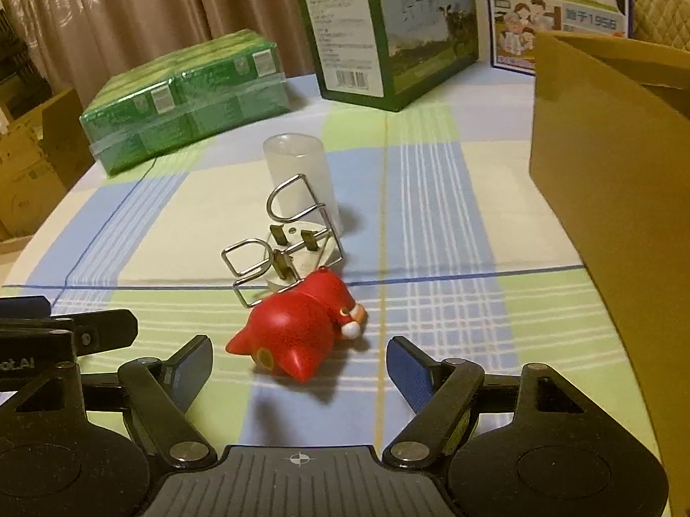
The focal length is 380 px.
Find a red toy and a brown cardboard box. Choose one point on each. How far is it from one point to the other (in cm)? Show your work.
Red toy: at (290, 332), depth ≈ 17.7 cm
Brown cardboard box: at (589, 77), depth ≈ 14.9 cm
Gap in the image plane ≈ 21.8 cm
Depth gap = 17.7 - 14.9 = 2.8 cm
Total distance = √(gap in the image plane² + depth gap²) = √(21.8² + 2.8²) = 22.0 cm
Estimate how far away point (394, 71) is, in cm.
38.6
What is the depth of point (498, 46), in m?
0.458
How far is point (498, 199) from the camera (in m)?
0.271
